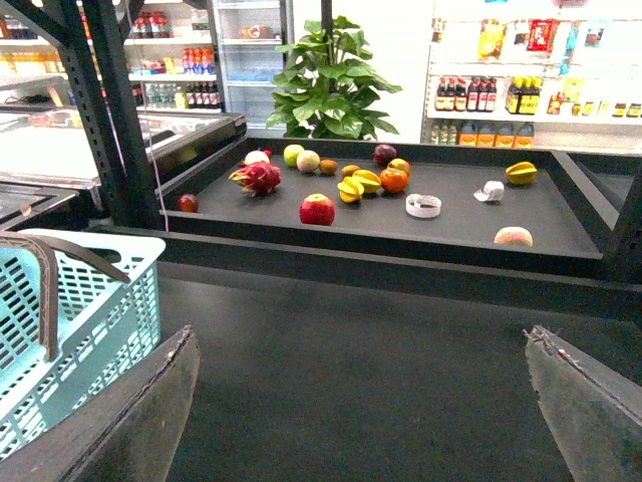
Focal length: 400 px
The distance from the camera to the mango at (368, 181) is 49.5 in.
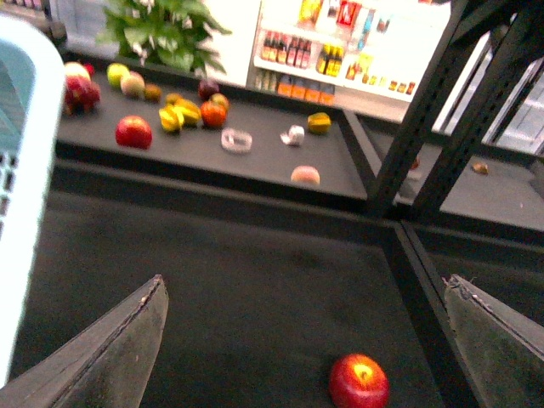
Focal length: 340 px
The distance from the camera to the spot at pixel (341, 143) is 51.7 in.
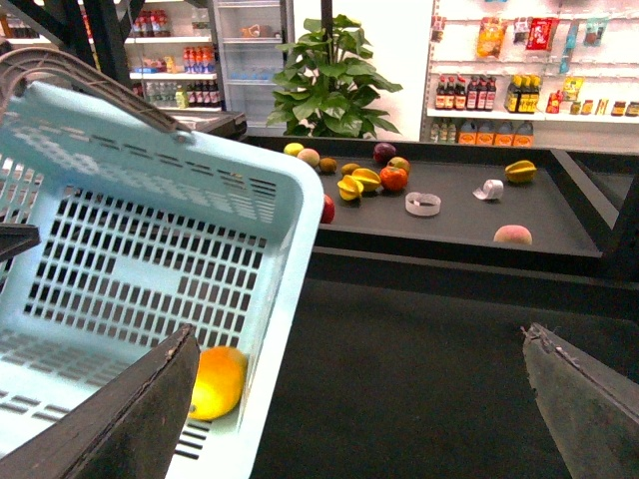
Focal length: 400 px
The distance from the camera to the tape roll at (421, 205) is 46.2 in.
